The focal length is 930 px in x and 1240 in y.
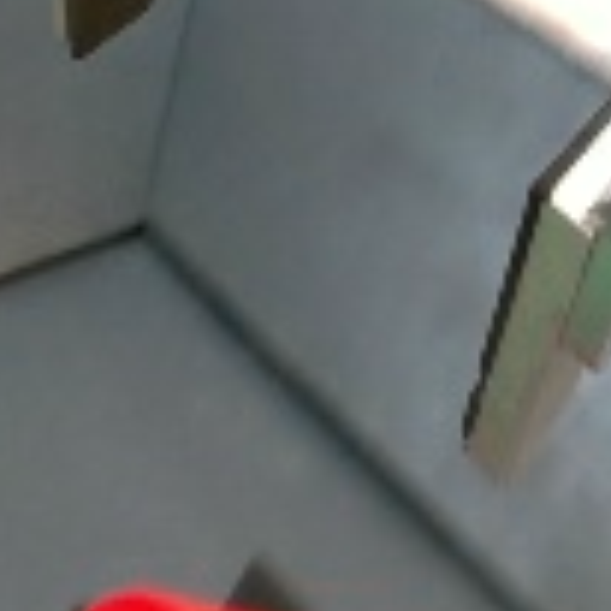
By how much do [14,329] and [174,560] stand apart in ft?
0.459

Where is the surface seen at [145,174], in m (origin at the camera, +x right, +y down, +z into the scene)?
(-0.099, -0.060, 0.569)

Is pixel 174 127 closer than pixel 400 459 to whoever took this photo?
No

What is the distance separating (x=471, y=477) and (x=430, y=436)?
0.087 feet

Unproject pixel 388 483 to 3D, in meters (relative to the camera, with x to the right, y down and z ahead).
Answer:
(0.043, 0.070, 0.488)

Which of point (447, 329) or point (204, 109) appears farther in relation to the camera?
point (204, 109)

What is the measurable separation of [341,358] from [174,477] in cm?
11.1

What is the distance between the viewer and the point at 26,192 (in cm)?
50.6

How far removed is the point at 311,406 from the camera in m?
0.511

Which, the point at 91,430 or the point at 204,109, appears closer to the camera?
the point at 91,430

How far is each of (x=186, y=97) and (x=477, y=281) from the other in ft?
0.673

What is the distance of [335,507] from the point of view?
465mm

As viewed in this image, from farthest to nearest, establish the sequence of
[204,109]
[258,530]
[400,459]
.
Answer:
[204,109] > [400,459] > [258,530]

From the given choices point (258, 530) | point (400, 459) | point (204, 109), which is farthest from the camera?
point (204, 109)

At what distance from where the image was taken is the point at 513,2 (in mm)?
634

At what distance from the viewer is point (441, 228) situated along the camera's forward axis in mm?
515

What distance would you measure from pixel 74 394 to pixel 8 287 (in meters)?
0.073

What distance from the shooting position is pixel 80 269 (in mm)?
530

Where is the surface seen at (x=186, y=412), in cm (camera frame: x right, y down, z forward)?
(-6.2, 4.2, 47.6)

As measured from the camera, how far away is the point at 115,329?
1.655 ft

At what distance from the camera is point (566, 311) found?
11.5 cm

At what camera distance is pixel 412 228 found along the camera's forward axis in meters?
0.519

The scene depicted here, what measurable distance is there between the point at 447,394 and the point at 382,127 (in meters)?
0.128
